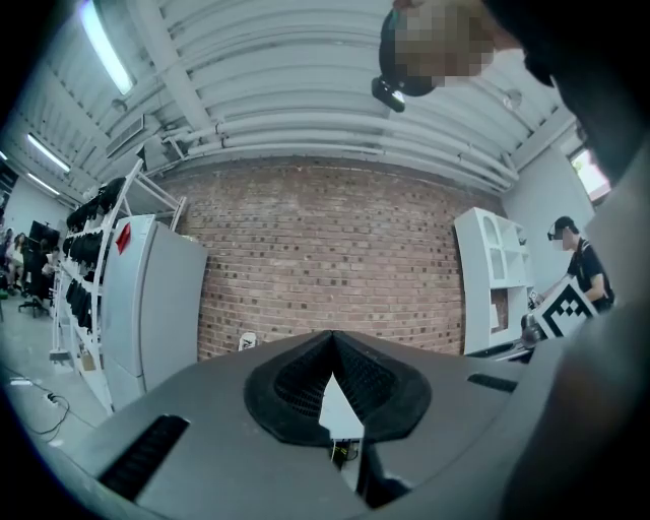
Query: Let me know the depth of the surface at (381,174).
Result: 133.6 cm
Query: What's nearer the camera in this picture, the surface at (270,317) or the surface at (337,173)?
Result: the surface at (270,317)
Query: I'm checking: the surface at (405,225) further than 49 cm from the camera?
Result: yes
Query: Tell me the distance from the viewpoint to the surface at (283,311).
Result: 99.5 cm
